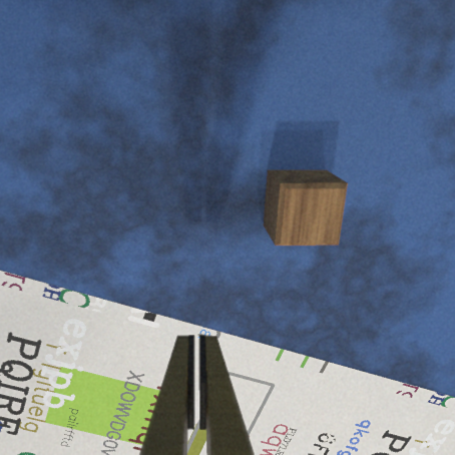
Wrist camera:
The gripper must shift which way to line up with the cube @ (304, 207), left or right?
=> right
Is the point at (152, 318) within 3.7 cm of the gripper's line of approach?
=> yes
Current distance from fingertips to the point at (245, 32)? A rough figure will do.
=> 8 cm
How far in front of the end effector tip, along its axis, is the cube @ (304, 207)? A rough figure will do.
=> 2 cm
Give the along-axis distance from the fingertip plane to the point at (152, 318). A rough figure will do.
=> 3 cm
